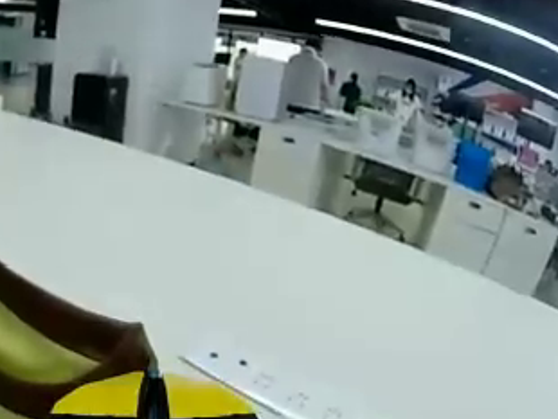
Query: In the actual world, the white pillar @ (134, 2) is how far from the white power strip @ (306, 405)?
A) 1.433 meters B) 2.868 meters C) 0.716 meters
Result: B) 2.868 meters
Query: Which is at a greater distance from the camera, the white pillar @ (134, 2) or the white power strip @ (306, 405)?
A) the white power strip B) the white pillar
Result: B) the white pillar
Query: How far off is pixel (447, 6) from whoever took this picture?
A) 2.060 meters B) 8.068 meters C) 4.077 meters
Result: C) 4.077 meters
Query: closer one? pixel (404, 227) / pixel (463, 347)
A) pixel (463, 347) B) pixel (404, 227)
Result: A) pixel (463, 347)
Query: How far does pixel (463, 347) sit from pixel (447, 6)?
A) 2.489 meters B) 4.915 meters C) 0.638 meters D) 1.260 meters
Result: B) 4.915 meters
Query: Looking at this photo, what's the depth of pixel (117, 295)?
A) 0.094 meters B) 0.201 meters C) 0.431 meters
Result: C) 0.431 meters
